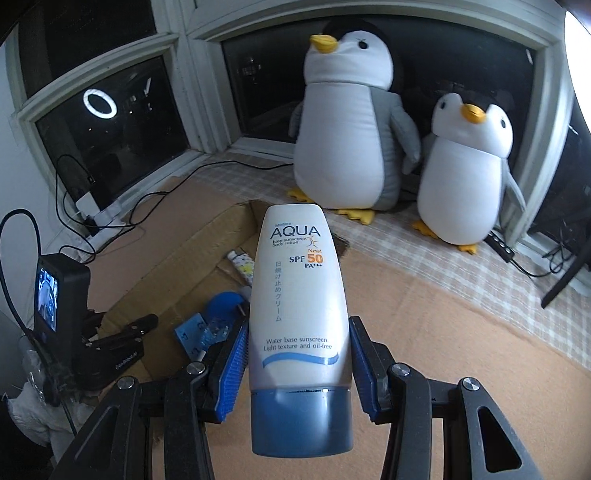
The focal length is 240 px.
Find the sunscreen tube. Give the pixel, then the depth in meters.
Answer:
(300, 313), 0.097 meters

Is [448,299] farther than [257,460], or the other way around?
[448,299]

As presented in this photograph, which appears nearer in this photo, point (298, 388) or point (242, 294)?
point (298, 388)

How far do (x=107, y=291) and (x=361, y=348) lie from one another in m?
0.42

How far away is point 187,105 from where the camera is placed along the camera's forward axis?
20.95 inches

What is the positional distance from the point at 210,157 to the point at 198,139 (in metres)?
0.07

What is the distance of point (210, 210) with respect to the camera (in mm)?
432

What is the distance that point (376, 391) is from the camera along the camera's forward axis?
6.3cm

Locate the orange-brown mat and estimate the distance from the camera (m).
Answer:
(475, 360), 0.185 m

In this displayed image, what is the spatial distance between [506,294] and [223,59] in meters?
0.74

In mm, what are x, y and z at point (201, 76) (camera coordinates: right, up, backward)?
(-235, 420, -485)

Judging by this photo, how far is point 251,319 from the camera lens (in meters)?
0.10

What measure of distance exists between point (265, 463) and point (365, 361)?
17.8 cm

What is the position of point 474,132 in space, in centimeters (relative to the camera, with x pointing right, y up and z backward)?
(19.8, 12.6, -20.0)

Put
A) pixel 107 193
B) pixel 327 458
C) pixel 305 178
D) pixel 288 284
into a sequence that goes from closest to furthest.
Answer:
pixel 288 284, pixel 327 458, pixel 305 178, pixel 107 193

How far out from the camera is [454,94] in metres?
0.20

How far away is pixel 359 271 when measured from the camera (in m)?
0.29

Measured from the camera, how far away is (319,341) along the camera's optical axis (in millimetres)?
89

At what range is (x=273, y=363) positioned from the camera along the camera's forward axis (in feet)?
0.28
